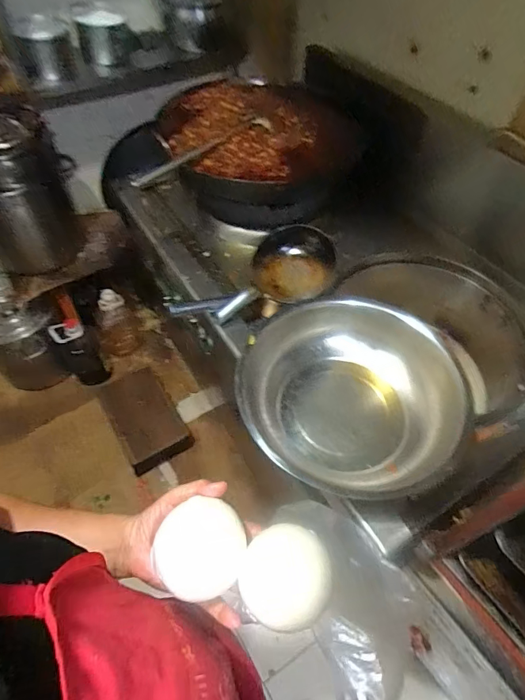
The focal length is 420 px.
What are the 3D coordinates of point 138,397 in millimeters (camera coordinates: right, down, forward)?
(-475, 182, 1594)

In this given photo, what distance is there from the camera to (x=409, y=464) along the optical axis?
75.9 cm

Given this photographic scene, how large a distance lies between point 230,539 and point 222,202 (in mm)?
1001

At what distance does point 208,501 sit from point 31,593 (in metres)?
0.201

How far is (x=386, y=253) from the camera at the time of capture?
114.8 cm

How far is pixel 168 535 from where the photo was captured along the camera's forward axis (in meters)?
0.416

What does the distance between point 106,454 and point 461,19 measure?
1.748 metres

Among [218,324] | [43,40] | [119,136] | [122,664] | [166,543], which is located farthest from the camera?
[119,136]

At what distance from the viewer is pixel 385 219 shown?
1155 mm

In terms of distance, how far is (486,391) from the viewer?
1.189 metres

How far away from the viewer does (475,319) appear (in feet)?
3.783

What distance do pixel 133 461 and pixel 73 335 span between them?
497mm

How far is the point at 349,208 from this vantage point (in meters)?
1.169

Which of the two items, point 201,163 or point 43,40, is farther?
point 43,40

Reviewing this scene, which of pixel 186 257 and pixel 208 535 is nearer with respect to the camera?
pixel 208 535

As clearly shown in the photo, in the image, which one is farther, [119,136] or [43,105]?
[119,136]

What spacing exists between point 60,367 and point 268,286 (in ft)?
3.489

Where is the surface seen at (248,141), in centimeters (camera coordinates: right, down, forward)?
(-3.6, -53.3, 106.6)

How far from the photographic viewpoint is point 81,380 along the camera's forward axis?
1.692 meters

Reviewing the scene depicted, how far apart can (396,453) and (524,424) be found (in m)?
0.247

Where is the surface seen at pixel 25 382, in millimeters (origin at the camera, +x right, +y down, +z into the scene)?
(-957, 131, 1683)

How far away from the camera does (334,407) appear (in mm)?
868

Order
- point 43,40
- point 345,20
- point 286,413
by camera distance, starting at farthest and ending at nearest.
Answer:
1. point 345,20
2. point 43,40
3. point 286,413
